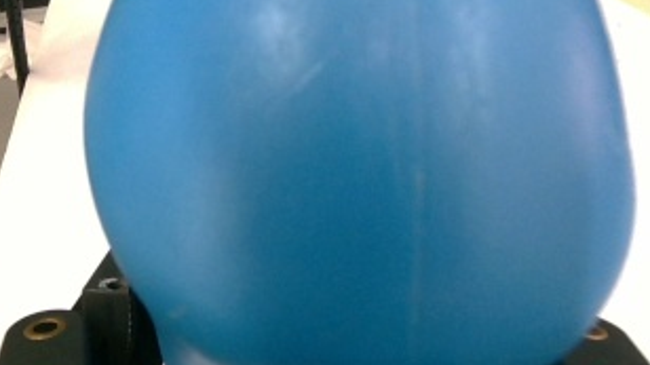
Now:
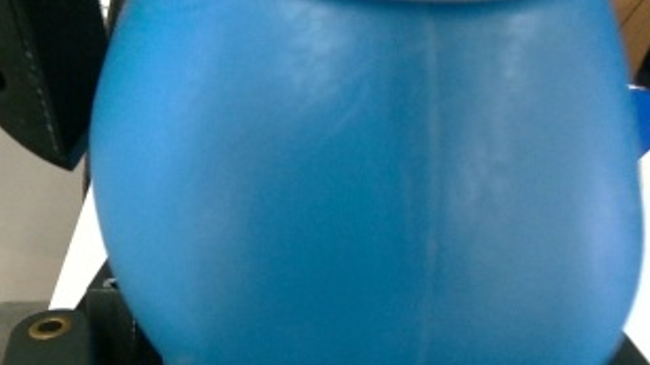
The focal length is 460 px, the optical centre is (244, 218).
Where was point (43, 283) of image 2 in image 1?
hidden
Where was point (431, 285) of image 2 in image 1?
moved
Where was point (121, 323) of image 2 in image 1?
on the gripper
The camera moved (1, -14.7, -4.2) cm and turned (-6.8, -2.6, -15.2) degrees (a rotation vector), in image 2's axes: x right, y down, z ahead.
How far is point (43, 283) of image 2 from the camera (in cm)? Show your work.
Match in image 1: hidden, so can't triangulate
Estimated depth ≈ 105.5 cm
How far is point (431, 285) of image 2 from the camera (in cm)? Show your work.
Match in image 1: it moved, so can't triangulate
Estimated depth ≈ 4.6 cm
